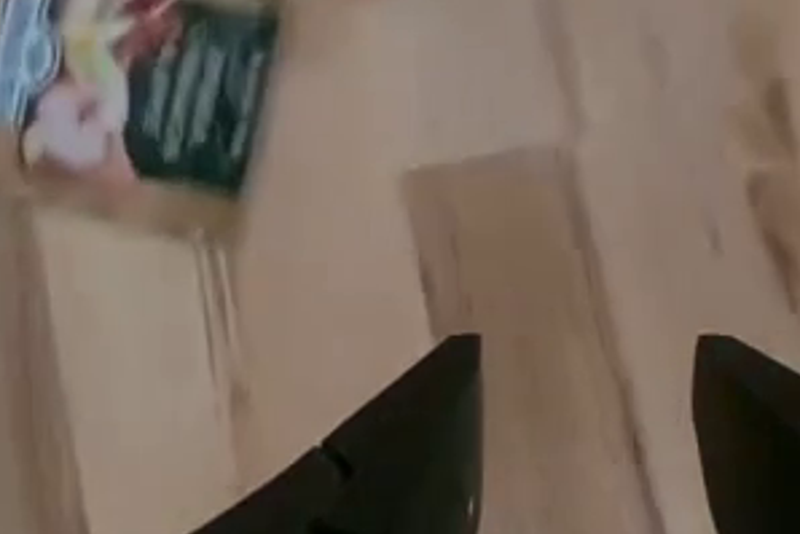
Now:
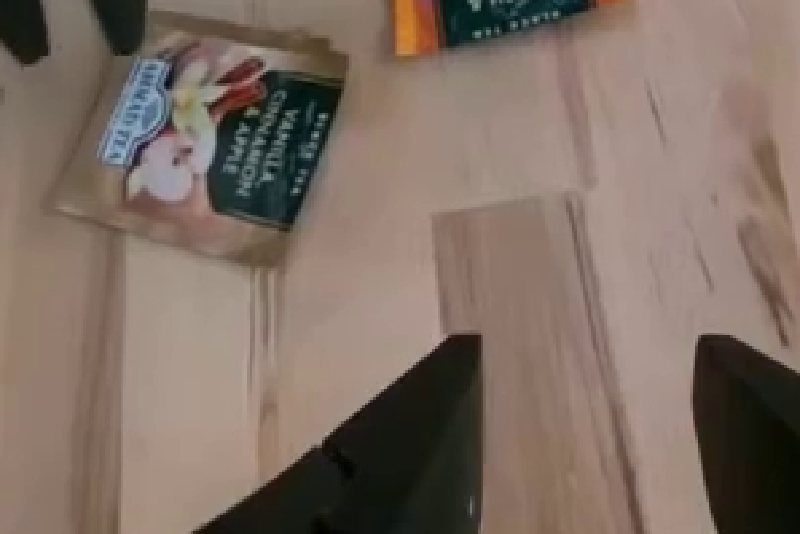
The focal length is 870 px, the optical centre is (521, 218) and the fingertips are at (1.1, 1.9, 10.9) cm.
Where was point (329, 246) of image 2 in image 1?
[285, 214]
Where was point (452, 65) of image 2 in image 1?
out of view
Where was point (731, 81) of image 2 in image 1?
[737, 9]
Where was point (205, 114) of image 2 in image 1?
[108, 56]
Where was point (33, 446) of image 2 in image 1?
out of view
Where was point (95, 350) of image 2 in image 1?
[20, 343]
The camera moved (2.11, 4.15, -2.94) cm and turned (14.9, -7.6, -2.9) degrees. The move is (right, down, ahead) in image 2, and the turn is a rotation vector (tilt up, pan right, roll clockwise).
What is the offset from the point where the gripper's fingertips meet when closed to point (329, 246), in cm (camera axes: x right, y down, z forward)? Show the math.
Match in image 1: (285, 214)
Lens distortion: small
Corrected for the turn = (285, 214) rotated by (-14.9, 7.6, 2.9) degrees = (395, 433)
Parallax in y = 433 − 246 = 187 px
Pixels from centre = 433 − 218 = 215 px
Depth = (focal length × move down − pixels from centre × move ahead) ÷ parallax = (870 × 4.15 − 215 × (-2.94)) ÷ 187 = (3610.5 − (-632.1)) ÷ 187 = 4242.6 ÷ 187 = 22.7 cm
Right of the camera = (x − centre x) × depth ÷ focal length = (329 − 521) × 22.7 ÷ 870 = -5.0 cm
Down from the camera = (y − centre y) × depth ÷ focal length = (246 − 218) × 22.7 ÷ 870 = 0.7 cm
From the fingertips = (right, down, depth) − fingertips = (-5.0, 0.7, 22.7) − (1.1, 1.9, 10.9) = (-6.1, -1.2, 11.8) cm
Would the fingertips close on that exact spot? no
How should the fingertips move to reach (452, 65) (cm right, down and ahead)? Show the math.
Match in image 1: out of view, so can't triangulate
Estimated depth ≈ 23.6 cm
Right of the camera = (x − centre x) × depth ÷ focal length = (452 − 521) × 23.6 ÷ 870 = -1.9 cm
Down from the camera = (y − centre y) × depth ÷ focal length = (65 − 218) × 23.6 ÷ 870 = -4.2 cm
From the fingertips = (right, down, depth) − fingertips = (-1.9, -4.2, 23.6) − (1.1, 1.9, 10.9) = (-3.0, -6.1, 12.7) cm
Would the fingertips close on that exact spot? no
